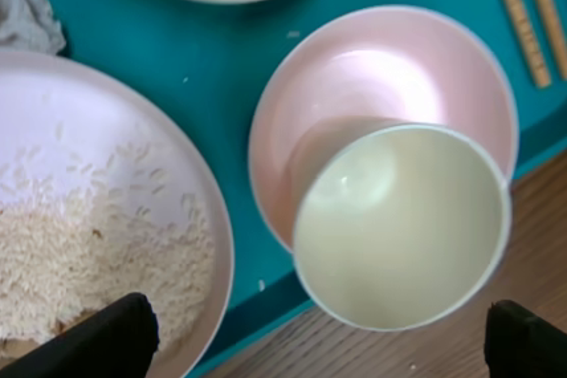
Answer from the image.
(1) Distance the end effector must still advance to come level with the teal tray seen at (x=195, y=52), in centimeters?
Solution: 13
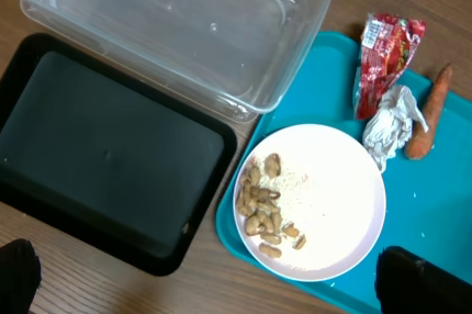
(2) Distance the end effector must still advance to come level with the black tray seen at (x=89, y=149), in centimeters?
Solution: 31
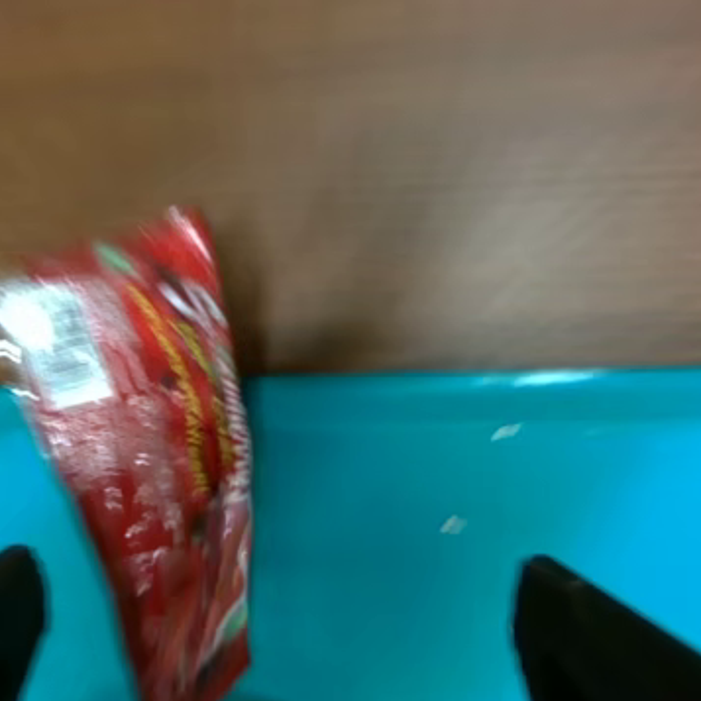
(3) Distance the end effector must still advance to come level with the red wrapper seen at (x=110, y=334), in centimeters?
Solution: 8
